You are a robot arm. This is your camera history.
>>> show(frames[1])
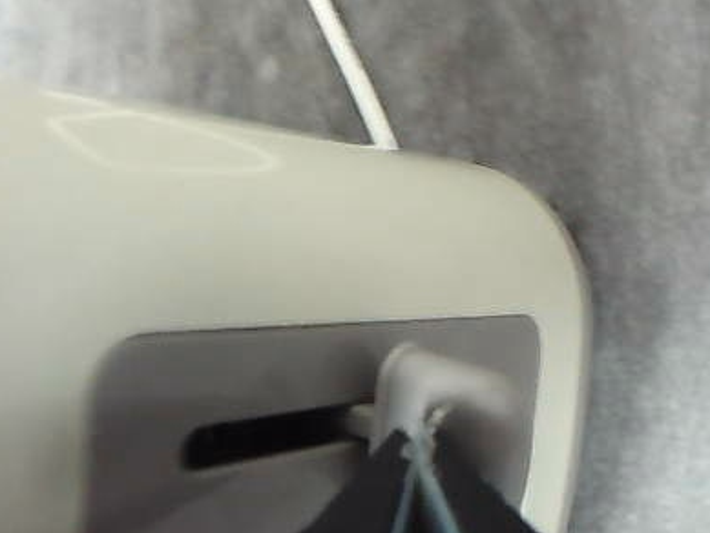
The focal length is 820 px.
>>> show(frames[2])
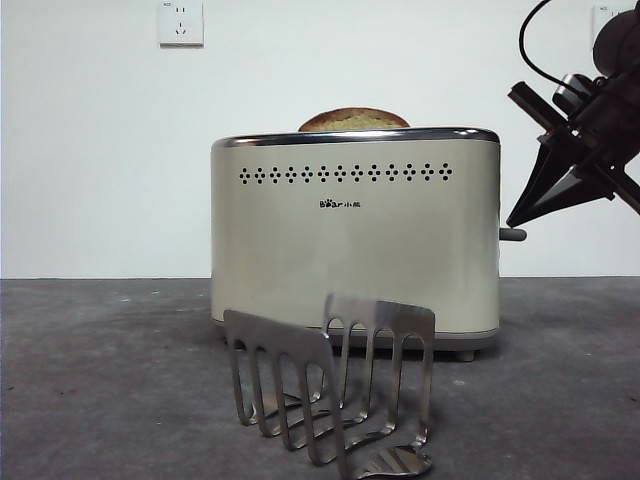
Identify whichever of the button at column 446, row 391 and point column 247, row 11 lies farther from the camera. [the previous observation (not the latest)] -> Point column 247, row 11
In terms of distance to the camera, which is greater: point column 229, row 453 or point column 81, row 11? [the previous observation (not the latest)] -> Point column 81, row 11
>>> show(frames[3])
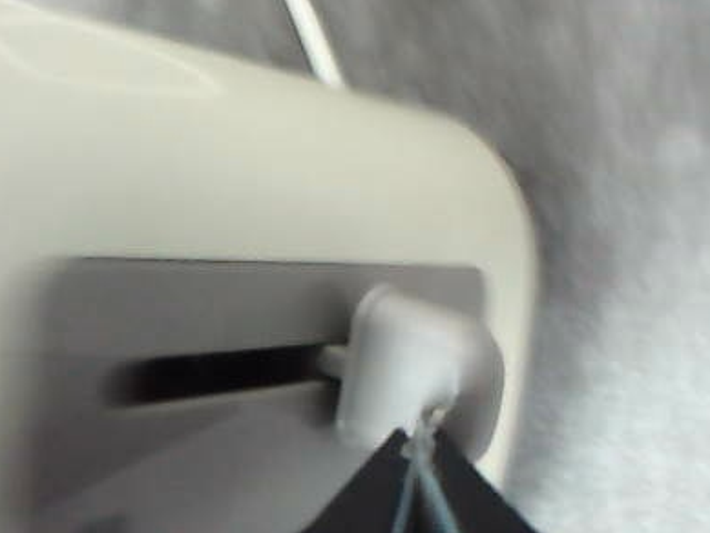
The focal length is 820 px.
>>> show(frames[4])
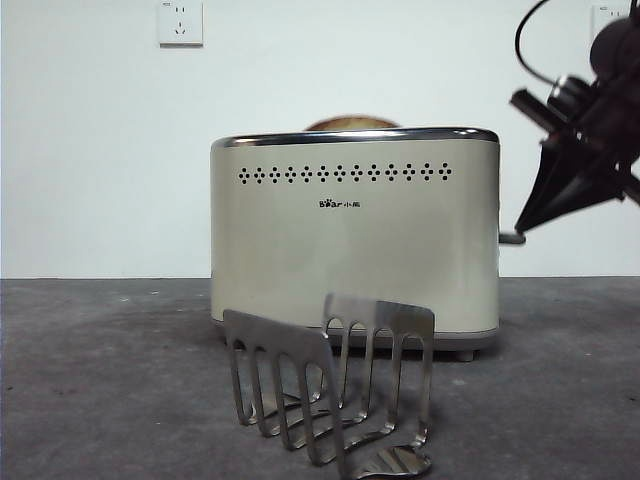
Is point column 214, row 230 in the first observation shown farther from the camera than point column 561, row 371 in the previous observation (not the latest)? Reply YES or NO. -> NO
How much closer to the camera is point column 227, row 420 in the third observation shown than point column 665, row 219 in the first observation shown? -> 0.075m
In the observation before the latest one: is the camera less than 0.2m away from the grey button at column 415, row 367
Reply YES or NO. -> YES
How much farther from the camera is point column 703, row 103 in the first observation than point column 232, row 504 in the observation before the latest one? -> 0.062m
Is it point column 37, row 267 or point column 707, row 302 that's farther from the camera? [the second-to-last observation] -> Point column 707, row 302
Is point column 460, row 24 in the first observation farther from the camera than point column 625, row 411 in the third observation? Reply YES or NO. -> YES
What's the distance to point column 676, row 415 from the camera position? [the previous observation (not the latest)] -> Approximately 0.198m
